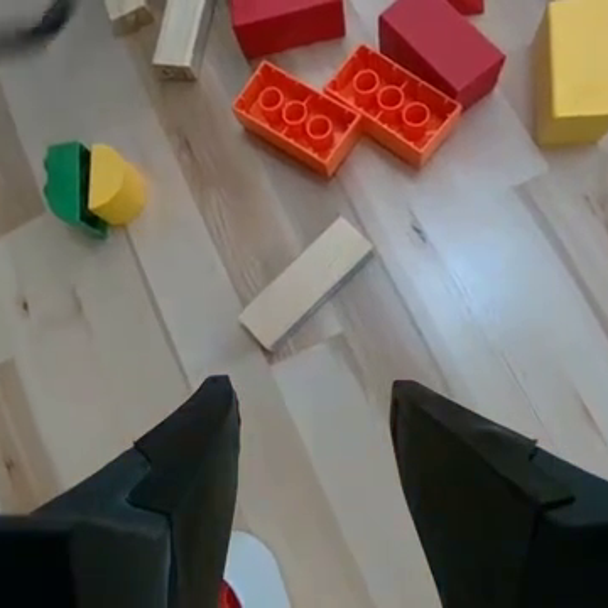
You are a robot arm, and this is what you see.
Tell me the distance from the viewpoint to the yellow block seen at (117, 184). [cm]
Looks like 30.0cm.
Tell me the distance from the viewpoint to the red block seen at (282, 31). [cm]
Looks like 30.6cm.
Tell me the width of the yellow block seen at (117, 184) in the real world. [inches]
Approximately 1.2in.
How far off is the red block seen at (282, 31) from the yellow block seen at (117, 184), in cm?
Close to 12.6cm.
